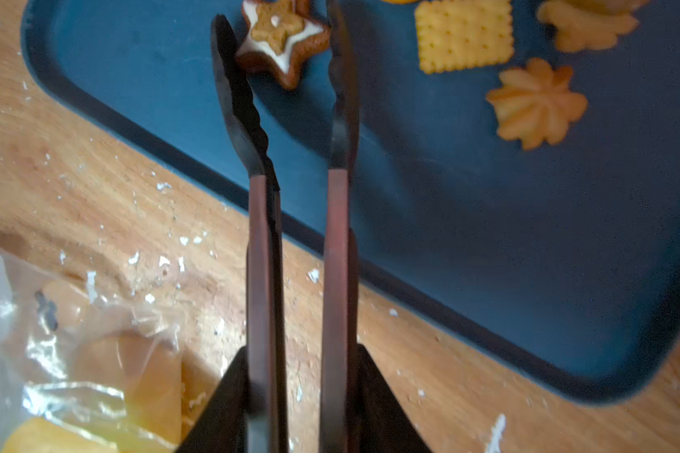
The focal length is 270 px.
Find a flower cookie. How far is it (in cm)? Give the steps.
Position in the image: (536, 102)
Edge pixels: (520, 67), (554, 144)
Apparent size = √((554 - 520)² + (144 - 67)²) = 84 px
Actual size ≈ 4.2 cm
Distance = focal length × actual size / apparent size = 270 × 4.2 / 84 = 13.5 cm
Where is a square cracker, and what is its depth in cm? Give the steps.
Position in the image: (465, 31)
Edge pixels: (417, 39), (512, 25)
Apparent size = √((512 - 417)² + (39 - 25)²) = 96 px
Actual size ≈ 4.9 cm
Distance = focal length × actual size / apparent size = 270 × 4.9 / 96 = 13.8 cm
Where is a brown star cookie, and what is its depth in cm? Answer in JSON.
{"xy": [279, 35], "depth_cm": 13.8}
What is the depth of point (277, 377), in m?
0.082
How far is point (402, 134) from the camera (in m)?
0.153
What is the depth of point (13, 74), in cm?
16.5
